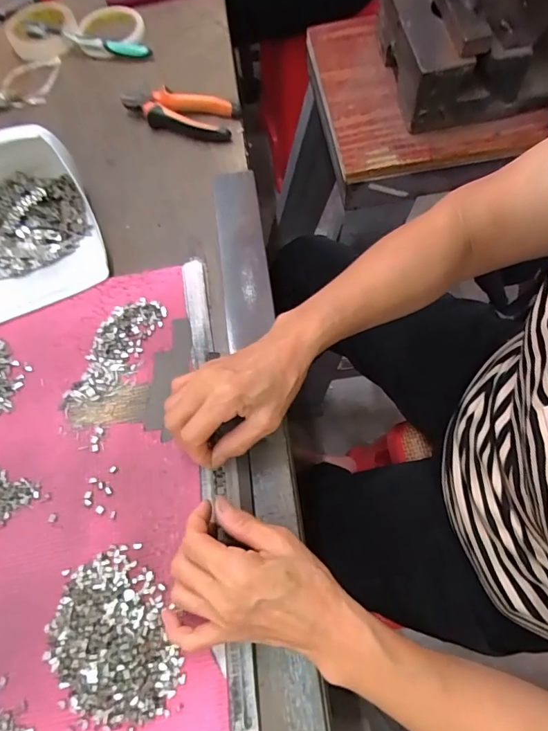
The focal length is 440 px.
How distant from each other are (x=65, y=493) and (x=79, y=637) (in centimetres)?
11.5

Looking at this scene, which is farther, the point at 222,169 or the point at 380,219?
the point at 380,219

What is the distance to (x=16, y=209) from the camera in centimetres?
49.6

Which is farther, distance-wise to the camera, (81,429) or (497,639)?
(497,639)

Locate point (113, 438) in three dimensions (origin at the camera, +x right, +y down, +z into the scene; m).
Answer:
(-0.146, 0.067, 0.402)

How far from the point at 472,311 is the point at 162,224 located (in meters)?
0.409

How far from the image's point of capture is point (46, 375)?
0.435 metres

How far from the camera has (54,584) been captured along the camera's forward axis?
14.04 inches

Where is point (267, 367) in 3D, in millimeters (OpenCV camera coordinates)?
(-5, 2, 338)

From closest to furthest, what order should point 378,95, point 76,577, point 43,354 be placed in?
1. point 76,577
2. point 43,354
3. point 378,95

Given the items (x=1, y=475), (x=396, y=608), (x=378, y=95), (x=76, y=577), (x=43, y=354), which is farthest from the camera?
(x=378, y=95)

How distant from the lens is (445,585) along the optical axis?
0.520 meters

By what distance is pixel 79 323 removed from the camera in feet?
1.497

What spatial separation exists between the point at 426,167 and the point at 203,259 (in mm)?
315

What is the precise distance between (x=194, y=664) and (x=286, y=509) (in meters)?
0.132

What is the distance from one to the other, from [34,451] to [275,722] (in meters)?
0.298

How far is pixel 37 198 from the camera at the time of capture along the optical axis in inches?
19.83

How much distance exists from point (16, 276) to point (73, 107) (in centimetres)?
28.2

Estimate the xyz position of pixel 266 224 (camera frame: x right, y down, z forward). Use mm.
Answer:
(-25, -454, 1447)

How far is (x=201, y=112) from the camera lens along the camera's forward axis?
1.859ft

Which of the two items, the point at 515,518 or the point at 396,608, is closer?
the point at 515,518

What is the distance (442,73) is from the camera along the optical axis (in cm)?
51.1

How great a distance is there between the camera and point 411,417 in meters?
0.591
